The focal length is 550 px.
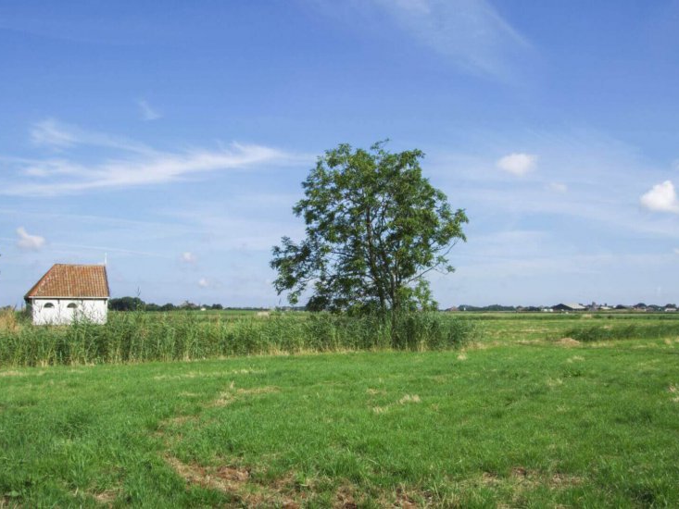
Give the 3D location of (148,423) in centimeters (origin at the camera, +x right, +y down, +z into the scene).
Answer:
(-295, 261, 842)

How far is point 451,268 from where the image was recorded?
28.8 meters

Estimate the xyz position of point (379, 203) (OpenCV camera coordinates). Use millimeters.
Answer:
(2114, -2726, 28901)

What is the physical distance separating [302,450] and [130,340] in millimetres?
15326

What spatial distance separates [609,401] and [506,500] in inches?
222

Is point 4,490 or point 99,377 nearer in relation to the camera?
point 4,490

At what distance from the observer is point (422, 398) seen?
10.6 metres

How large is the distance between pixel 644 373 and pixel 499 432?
8414 mm

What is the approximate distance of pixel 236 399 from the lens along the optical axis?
10.9m

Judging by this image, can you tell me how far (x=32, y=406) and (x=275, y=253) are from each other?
2093 cm

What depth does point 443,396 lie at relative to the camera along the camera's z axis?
35.2 ft

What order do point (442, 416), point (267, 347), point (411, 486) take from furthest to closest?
point (267, 347) > point (442, 416) > point (411, 486)

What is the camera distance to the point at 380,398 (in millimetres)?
10662

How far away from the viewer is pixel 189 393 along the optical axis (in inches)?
446

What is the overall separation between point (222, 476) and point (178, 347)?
51.7 feet

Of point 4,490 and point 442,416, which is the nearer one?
point 4,490

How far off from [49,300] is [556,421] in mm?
45037

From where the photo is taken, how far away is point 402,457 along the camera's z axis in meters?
6.51

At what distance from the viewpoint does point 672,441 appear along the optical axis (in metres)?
6.99

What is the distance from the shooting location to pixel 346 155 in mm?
29562

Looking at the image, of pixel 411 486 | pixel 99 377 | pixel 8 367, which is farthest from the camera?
pixel 8 367

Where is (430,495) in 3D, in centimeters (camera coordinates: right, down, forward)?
(91, 242, 546)
